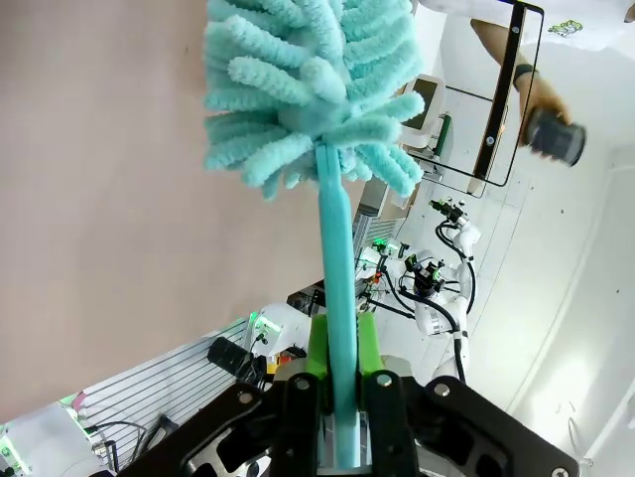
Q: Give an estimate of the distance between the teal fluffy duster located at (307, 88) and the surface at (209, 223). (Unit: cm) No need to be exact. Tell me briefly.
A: Roughly 44 centimetres in a straight line.
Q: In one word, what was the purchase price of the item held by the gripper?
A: Unknown
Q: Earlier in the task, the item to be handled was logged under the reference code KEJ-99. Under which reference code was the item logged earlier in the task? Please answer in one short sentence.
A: The item was logged under the reference code KEJ-99.
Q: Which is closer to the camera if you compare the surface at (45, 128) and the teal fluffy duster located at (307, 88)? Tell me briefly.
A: Should be the teal fluffy duster located at (307, 88).
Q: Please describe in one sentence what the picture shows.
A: A gripper with green fingertips holds a teal fluffy duster by its handle above a plain, light brown surface, with white robotic arms and a person's arm visible in the background.
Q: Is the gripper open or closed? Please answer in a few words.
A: Closed around an object.
